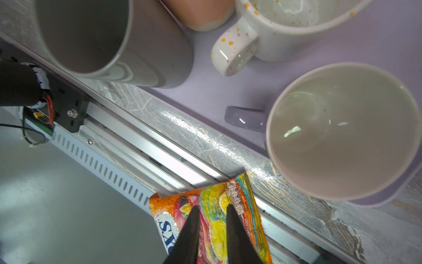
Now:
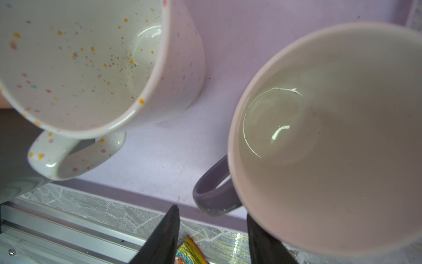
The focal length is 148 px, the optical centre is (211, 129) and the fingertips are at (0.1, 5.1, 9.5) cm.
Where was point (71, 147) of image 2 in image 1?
[246, 44]
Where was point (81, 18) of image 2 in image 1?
out of view
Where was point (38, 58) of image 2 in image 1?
out of view
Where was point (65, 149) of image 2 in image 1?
[244, 44]
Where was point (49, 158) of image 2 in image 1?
[235, 47]
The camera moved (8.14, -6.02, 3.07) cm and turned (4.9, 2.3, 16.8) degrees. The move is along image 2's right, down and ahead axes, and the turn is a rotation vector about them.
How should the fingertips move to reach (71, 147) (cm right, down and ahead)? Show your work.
Same point in image 1: (246, 44)
Lens distortion: small
With the camera's turn undone = (246, 44) rotated by (-4.9, -2.3, -16.8) degrees = (216, 55)
Parallax in x = 216 - 71 = 145 px
Pixels from centre = 216 - 211 = 5 px
Depth = (focal length · move right - pixels from centre · move ahead) / parallax = (148 · 8.14 - 5 · 3.07) / 145 = (1204.72 - 15.35) / 145 = 1189.37 / 145 = 8.2 cm
Right of the camera = (x - centre x) · depth / focal length = (71 - 211) · 8.2 / 148 = -7.8 cm
Down from the camera = (y - centre y) · depth / focal length = (147 - 129) · 8.2 / 148 = 1.0 cm
Offset = (right, down, depth) - fingertips = (-7.8, 1.0, 8.2) - (0.1, 5.1, 9.5) = (-7.9, -4.1, -1.3) cm
Would the fingertips close on that exact spot? no
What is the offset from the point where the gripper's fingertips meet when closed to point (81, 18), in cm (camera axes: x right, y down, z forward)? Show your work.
Same point in image 1: out of view, so can't triangulate
Depth by eye ≈ 9.6 cm
Right of the camera ≈ -8.5 cm
Down from the camera ≈ -6.8 cm
Offset = (right, down, depth) - fingertips = (-8.5, -6.8, 9.6) - (0.1, 5.1, 9.5) = (-8.6, -11.9, 0.1) cm
Would the fingertips close on that exact spot? no
